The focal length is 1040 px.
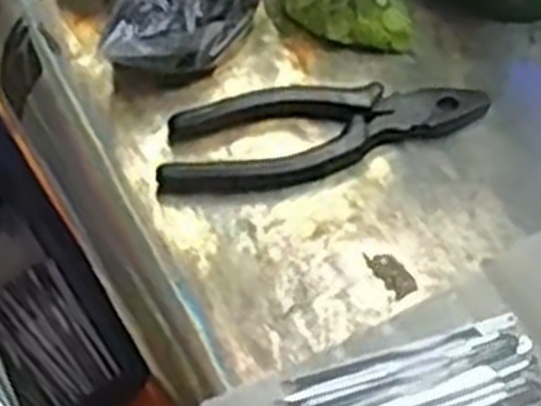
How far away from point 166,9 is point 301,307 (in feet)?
0.529

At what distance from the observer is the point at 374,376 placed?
1.512 feet

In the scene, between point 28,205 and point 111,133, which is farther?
point 28,205

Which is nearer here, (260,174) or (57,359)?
(260,174)

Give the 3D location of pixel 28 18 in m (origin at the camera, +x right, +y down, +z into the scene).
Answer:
(-0.129, -0.099, 0.564)

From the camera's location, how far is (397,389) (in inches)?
17.93

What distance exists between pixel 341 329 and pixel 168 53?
0.159 m

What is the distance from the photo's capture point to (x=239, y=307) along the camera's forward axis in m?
0.483

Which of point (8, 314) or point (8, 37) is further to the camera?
point (8, 314)

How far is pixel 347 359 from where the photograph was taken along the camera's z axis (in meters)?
0.470

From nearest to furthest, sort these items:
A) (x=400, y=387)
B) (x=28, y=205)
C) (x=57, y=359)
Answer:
1. (x=400, y=387)
2. (x=57, y=359)
3. (x=28, y=205)

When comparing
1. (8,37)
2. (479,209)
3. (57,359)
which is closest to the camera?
(479,209)

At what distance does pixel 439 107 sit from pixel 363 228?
7.7cm

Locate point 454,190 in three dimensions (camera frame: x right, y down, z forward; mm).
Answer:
(91, -6, 512)

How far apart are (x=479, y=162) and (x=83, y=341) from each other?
0.346 meters

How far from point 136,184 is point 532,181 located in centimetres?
19.7

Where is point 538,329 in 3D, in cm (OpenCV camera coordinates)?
(12.2, 5.8, 46.9)

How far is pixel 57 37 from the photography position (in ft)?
1.841

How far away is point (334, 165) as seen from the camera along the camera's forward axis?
0.517 m

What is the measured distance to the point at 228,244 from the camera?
49.7 centimetres

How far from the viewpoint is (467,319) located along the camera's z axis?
1.549 ft

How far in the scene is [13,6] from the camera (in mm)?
567

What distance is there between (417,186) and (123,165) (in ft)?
0.476
